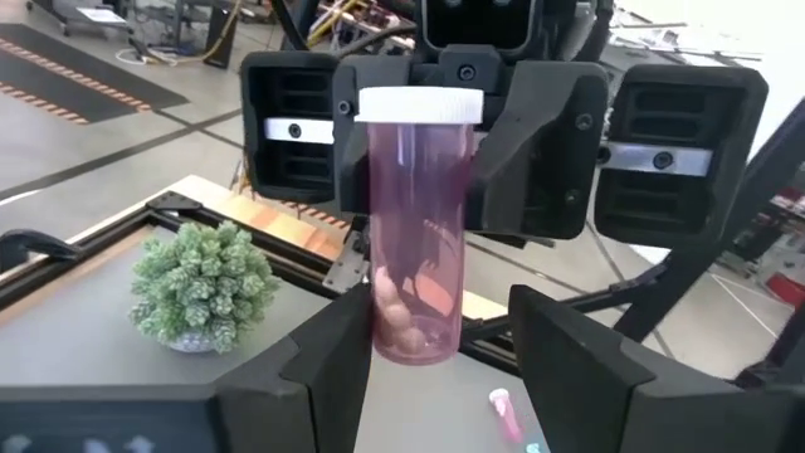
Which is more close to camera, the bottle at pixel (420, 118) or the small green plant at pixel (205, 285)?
the bottle

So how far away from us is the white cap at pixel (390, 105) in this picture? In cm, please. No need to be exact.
8 cm

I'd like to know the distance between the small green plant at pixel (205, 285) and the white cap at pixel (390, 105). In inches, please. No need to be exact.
15 in

